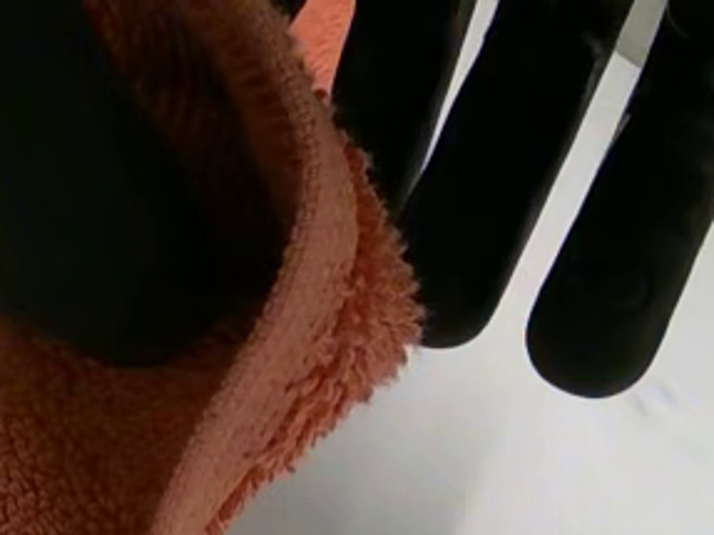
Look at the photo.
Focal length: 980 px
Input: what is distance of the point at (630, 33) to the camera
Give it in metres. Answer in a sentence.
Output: Measured from the camera, the point at (630, 33) is 0.659 metres away.
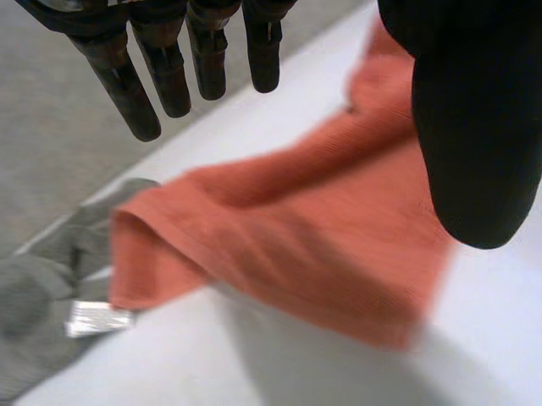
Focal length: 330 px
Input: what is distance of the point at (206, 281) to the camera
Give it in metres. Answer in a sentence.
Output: Measured from the camera, the point at (206, 281) is 0.283 metres away.
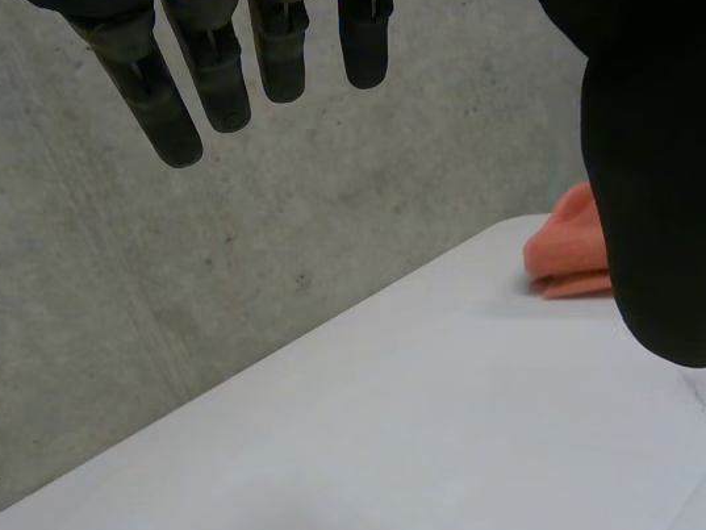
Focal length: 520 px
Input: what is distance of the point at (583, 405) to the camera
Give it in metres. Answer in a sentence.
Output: Measured from the camera, the point at (583, 405) is 0.372 metres away.
